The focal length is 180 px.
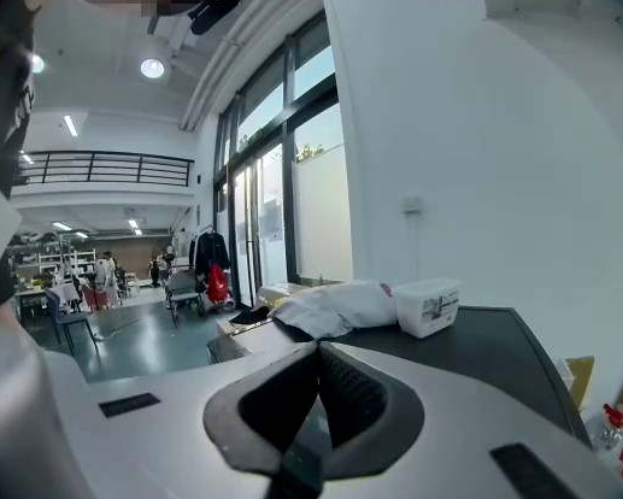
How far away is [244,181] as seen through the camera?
2.680 metres

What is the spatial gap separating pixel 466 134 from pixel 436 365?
979 mm

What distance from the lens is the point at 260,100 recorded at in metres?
2.491

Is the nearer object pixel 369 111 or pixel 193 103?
pixel 369 111

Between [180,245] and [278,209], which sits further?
[180,245]

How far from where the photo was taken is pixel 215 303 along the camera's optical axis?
2820 millimetres

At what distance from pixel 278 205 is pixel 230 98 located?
342.3 cm

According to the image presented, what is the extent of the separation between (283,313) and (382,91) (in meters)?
1.301

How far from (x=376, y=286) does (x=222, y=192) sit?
3.952 meters

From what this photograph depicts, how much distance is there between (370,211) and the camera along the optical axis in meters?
1.000

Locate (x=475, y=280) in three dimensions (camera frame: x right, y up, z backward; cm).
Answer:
(74.0, -13.7, -64.4)

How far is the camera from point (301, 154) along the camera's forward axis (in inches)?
73.29

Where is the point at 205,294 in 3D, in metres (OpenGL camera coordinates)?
(-1.833, -0.772, -2.864)

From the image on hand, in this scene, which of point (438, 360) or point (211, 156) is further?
point (211, 156)

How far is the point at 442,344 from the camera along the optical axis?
256 millimetres

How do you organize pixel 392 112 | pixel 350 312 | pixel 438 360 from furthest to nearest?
pixel 392 112 > pixel 350 312 > pixel 438 360

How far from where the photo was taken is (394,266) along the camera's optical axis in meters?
0.923

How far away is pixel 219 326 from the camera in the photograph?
1.272 meters

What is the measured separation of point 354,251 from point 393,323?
718mm

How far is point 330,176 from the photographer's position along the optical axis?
5.220 feet

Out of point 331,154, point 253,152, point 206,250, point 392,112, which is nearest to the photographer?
point 392,112

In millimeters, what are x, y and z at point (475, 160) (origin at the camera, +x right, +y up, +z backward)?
(734, 406, -600)

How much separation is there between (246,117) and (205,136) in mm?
1483
